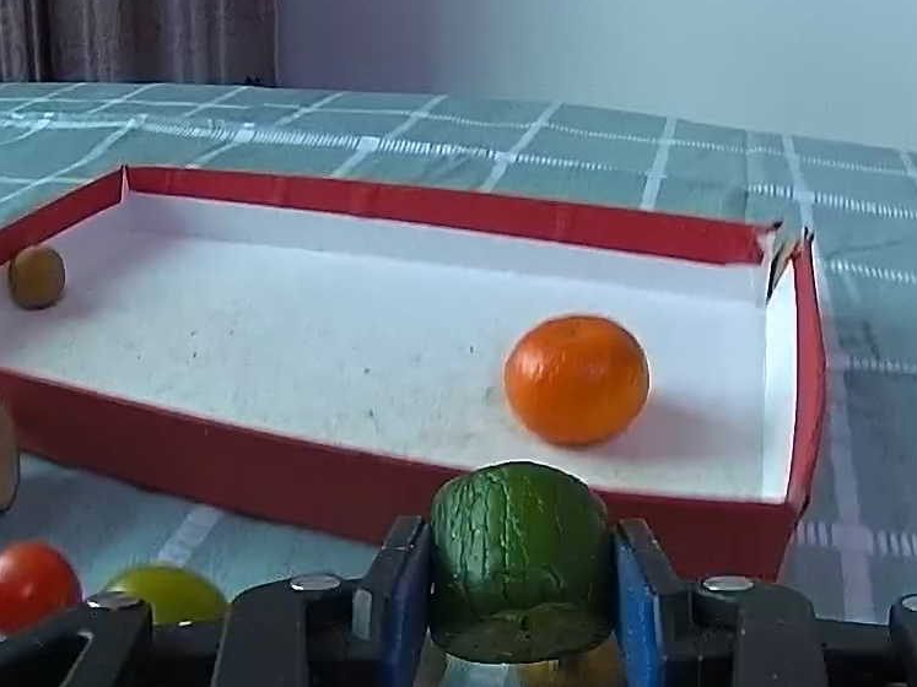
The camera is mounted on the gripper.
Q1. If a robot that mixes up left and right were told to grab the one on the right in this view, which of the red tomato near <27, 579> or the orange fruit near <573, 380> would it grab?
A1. the red tomato

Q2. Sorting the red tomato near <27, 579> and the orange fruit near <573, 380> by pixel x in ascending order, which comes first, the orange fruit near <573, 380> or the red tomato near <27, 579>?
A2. the red tomato

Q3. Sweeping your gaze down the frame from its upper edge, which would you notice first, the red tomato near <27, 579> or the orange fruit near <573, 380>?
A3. the orange fruit

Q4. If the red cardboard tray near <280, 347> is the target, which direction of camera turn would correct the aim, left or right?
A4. left

